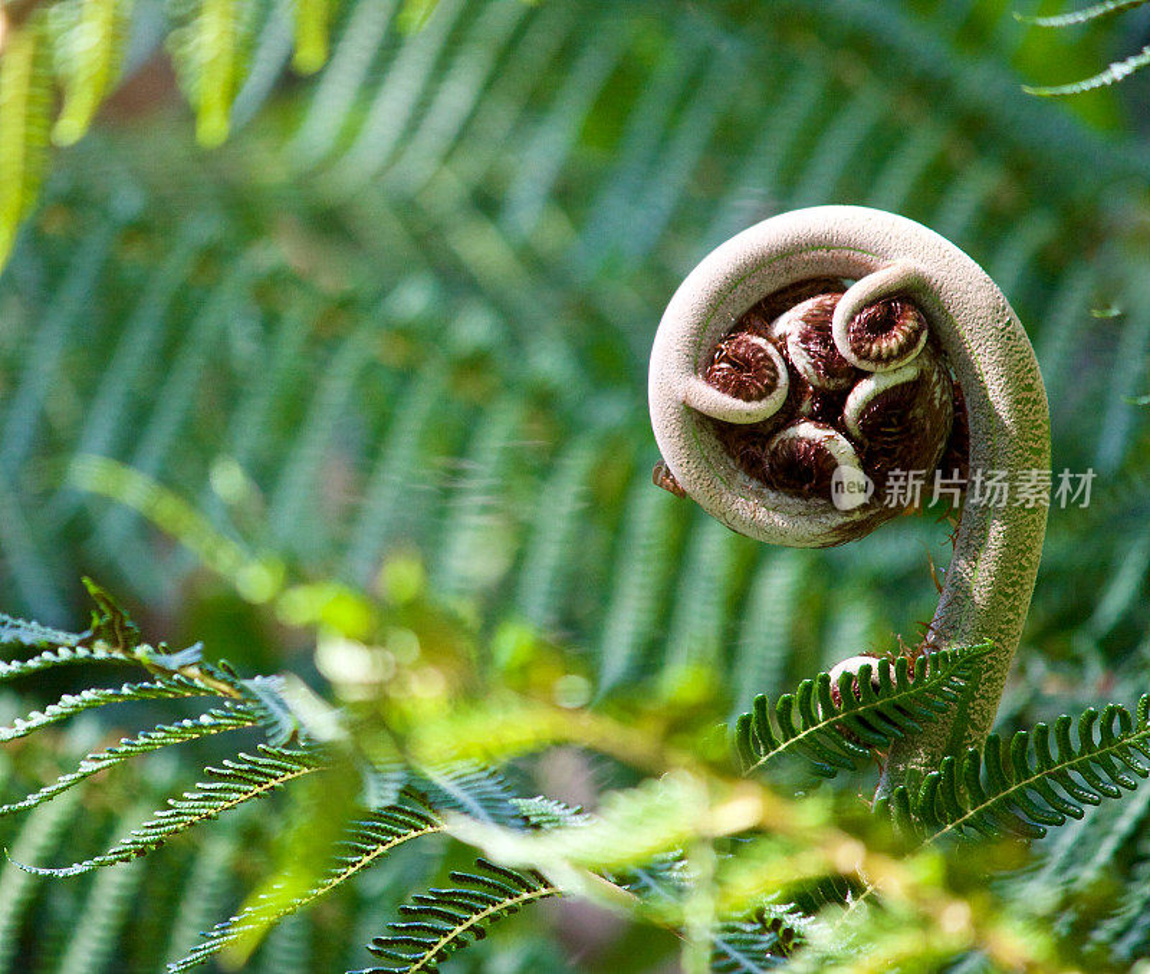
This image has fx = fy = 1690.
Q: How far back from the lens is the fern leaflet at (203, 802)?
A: 29.7 cm
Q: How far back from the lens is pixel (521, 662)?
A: 35.8 cm
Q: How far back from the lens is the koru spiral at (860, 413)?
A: 29.9 cm
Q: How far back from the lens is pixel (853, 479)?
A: 29.6 cm
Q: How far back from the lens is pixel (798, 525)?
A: 30.0 cm
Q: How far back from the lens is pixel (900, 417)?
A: 29.8 cm
